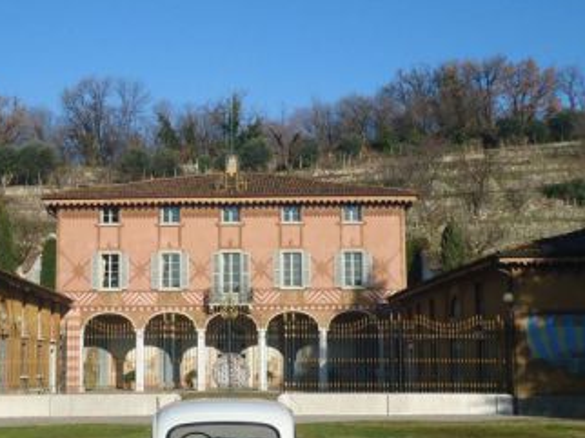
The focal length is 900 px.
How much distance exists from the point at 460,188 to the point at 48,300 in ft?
134

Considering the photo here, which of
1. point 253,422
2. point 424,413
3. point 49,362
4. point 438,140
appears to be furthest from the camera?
point 438,140

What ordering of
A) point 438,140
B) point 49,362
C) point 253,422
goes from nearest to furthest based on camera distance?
point 253,422, point 49,362, point 438,140

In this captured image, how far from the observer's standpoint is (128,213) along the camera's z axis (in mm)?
40974

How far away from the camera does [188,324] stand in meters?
41.2

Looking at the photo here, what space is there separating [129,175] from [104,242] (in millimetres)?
37864

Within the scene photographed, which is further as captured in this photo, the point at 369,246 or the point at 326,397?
the point at 369,246

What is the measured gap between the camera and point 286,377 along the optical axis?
39087 millimetres

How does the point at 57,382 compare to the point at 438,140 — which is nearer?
the point at 57,382

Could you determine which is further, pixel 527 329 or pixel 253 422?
pixel 527 329

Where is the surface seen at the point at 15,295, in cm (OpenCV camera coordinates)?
(-1010, 278, 3219)

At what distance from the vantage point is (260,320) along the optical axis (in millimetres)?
40480

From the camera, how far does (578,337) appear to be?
25.8m

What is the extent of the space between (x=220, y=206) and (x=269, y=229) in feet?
8.18

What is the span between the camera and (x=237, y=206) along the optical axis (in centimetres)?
4120

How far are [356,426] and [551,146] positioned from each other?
60.8 metres

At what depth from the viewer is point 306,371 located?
1599 inches

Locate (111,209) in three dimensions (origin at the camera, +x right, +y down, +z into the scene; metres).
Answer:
(-8.31, -0.42, 40.93)

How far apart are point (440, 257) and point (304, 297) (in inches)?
635

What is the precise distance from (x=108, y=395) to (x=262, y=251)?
53.4 ft

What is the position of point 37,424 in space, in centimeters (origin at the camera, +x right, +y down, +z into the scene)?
(-666, 536, 2299)

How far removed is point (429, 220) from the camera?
65728mm

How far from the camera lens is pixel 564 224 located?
64.6 m
